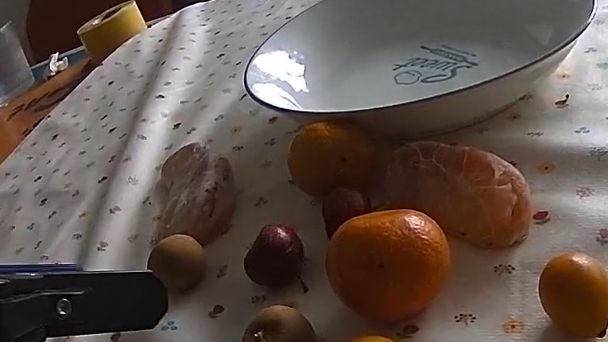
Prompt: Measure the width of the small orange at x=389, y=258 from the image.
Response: Approximately 4.4 centimeters

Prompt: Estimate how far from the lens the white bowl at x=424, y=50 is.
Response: Approximately 37.3 centimeters

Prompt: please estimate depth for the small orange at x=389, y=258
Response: Approximately 20.0 centimeters

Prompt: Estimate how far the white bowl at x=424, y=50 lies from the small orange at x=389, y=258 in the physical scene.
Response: Approximately 21.7 centimeters

